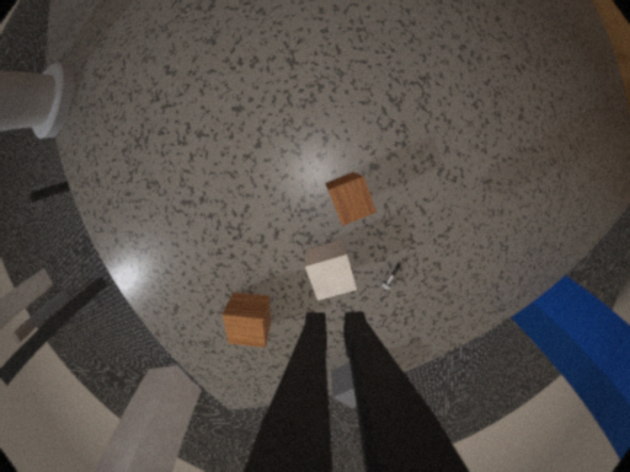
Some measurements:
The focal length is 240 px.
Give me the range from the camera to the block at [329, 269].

Estimated at 15.6 cm.

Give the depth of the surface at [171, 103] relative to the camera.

Roughly 14.0 cm.

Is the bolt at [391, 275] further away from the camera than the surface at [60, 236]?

no

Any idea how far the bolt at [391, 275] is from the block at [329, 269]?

Approximately 6.1 cm.

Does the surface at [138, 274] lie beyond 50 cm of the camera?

no

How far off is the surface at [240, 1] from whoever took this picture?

Roughly 11.2 cm.

